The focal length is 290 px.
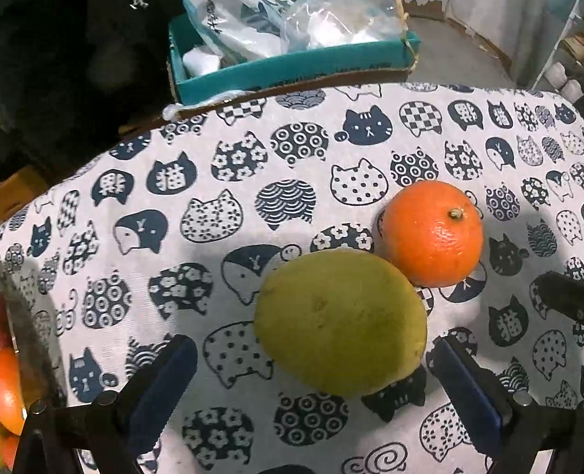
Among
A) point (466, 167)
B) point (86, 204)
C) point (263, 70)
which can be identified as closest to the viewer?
point (86, 204)

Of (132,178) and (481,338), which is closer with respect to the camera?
(481,338)

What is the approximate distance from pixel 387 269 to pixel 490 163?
7.16 inches

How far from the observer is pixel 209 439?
123 mm

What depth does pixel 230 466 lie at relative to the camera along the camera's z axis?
0.381 ft

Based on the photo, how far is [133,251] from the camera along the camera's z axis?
0.165 m

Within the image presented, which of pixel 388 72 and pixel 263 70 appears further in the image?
pixel 388 72

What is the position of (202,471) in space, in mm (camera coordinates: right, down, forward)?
(-53, 126, 111)

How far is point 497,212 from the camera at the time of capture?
18.8cm

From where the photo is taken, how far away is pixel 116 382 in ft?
0.412

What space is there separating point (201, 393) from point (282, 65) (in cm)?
34.3

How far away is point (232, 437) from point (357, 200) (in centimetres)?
16.9

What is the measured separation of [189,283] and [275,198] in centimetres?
7.9

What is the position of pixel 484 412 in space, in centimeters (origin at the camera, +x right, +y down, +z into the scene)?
(5.5, 5.0, 5.6)

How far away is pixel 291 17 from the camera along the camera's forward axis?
1.043ft

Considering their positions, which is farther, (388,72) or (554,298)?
(388,72)

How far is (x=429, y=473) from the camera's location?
109mm

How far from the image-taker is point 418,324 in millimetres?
105

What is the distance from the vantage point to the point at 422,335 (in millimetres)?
105

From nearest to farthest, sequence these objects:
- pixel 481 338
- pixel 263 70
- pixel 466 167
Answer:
pixel 481 338
pixel 466 167
pixel 263 70

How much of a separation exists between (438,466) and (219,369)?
144 millimetres

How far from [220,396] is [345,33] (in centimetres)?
44.4

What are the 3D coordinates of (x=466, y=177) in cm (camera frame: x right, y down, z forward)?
(14.0, -5.1, 19.7)
